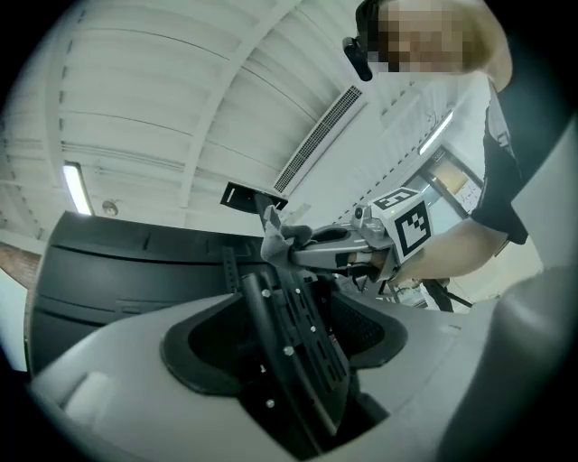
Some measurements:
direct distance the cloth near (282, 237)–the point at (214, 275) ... 25 cm
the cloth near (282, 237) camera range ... 15 cm
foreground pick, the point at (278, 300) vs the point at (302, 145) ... the point at (278, 300)
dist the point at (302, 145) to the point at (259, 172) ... 64 cm
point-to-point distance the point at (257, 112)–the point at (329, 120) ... 68 cm
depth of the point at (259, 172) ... 163 cm
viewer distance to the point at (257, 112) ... 106 cm
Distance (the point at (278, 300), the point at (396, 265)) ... 22 cm
